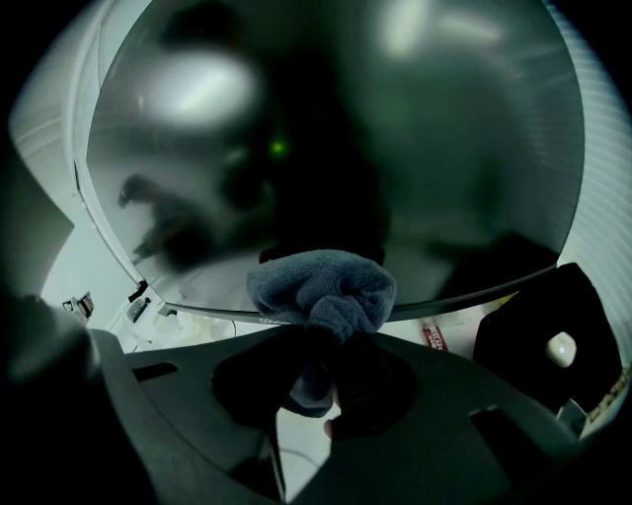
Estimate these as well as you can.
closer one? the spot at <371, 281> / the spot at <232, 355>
spot at <232, 355>

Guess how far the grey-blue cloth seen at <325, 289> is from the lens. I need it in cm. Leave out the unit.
9.8

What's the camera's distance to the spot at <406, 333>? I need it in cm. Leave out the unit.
17.3

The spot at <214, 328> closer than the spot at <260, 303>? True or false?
false

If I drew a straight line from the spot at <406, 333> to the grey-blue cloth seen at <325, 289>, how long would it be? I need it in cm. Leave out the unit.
16.5

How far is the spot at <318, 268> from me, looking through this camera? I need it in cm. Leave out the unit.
10.1

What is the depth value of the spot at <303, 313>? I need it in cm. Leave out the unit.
10.2

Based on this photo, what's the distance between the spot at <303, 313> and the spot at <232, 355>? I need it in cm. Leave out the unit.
5.6

